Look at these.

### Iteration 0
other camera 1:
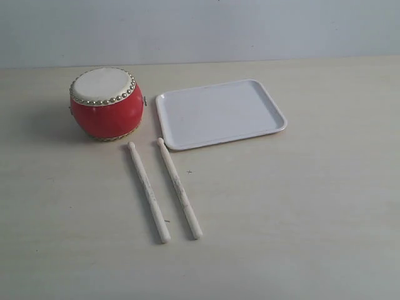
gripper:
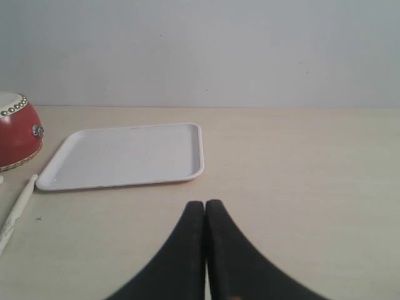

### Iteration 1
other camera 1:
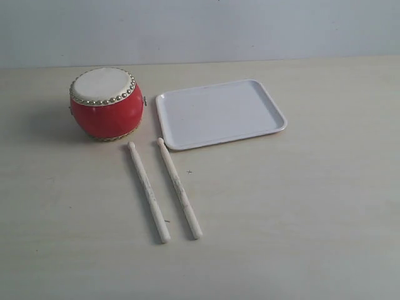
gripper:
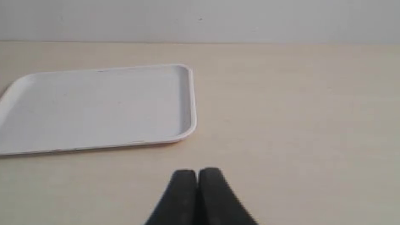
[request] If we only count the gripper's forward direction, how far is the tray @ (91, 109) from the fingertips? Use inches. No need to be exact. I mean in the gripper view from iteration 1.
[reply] about 16 inches
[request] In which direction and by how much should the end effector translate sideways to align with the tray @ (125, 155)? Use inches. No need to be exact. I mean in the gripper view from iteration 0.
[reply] left 5 inches
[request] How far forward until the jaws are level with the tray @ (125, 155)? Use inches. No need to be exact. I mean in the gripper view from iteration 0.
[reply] about 16 inches
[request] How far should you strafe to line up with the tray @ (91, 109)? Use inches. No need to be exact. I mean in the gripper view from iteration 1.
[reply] left 5 inches
